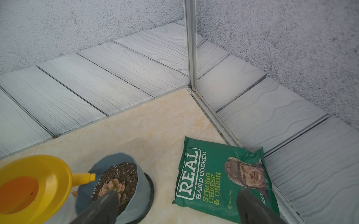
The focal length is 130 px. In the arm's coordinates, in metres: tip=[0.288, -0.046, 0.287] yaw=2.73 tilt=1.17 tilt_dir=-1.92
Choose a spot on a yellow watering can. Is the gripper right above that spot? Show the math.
Yellow watering can: at (35, 184)
Going straight down, the gripper lands at: (194, 219)
Offset right in the image ≈ -0.208 m
Offset up in the image ≈ 0.025 m
Image right, in the arm's axes = (cos(yaw), sin(yaw)) = (cos(2.73), sin(2.73)) = (-0.916, 0.400)
Image up, in the arm's axes = (-sin(yaw), cos(yaw)) = (-0.400, -0.916)
Move = offset right · image right + offset up · image up = -0.208 · (-0.916, 0.400) + 0.025 · (-0.400, -0.916) = (0.181, -0.106) m
Goal = tip + move = (0.288, -0.046) + (0.181, -0.106) = (0.469, -0.152) m
Distance to move = √(0.181² + (-0.106)²) = 0.210 m
Lined up (within 0.02 m)? 0.210 ≥ 0.02, so no
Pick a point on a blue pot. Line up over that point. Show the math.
Blue pot: at (140, 186)
Going straight down, the gripper lands at: (194, 219)
Offset right in the image ≈ -0.101 m
Offset up in the image ≈ 0.046 m
Image right, in the arm's axes = (cos(yaw), sin(yaw)) = (cos(2.73), sin(2.73)) = (-0.916, 0.400)
Image up, in the arm's axes = (-sin(yaw), cos(yaw)) = (-0.400, -0.916)
Move = offset right · image right + offset up · image up = -0.101 · (-0.916, 0.400) + 0.046 · (-0.400, -0.916) = (0.074, -0.083) m
Goal = tip + move = (0.288, -0.046) + (0.074, -0.083) = (0.362, -0.129) m
Distance to move = √(0.074² + (-0.083)²) = 0.111 m
Already lined up (within 0.02 m)? 0.111 ≥ 0.02, so no
